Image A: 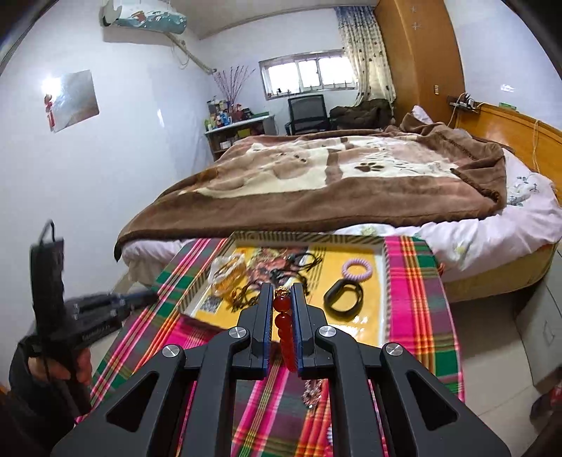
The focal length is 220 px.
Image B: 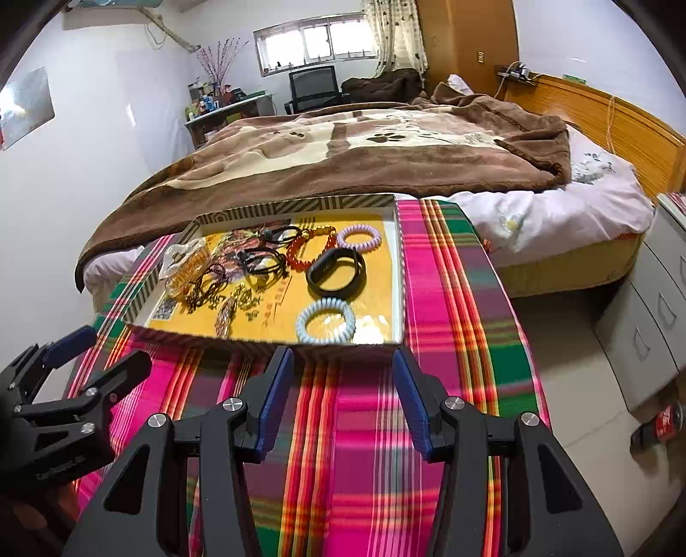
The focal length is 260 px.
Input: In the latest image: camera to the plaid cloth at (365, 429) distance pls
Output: I'd say 6.9 inches.
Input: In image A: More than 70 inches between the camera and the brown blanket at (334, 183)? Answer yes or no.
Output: no
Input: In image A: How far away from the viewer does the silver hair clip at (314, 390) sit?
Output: Roughly 8.3 inches.
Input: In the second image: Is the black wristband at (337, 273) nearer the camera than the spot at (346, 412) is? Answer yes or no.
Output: no
